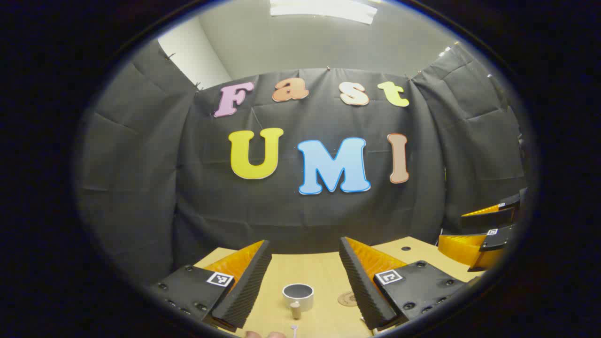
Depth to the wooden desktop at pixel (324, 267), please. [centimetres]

around 50.7 cm

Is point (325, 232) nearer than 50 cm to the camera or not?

no

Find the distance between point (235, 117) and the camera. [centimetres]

around 69.3 cm

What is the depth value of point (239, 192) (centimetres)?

around 66.7 cm

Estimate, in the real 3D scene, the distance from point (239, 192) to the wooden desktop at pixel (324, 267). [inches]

around 21.4 in

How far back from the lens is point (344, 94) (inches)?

around 26.2 in

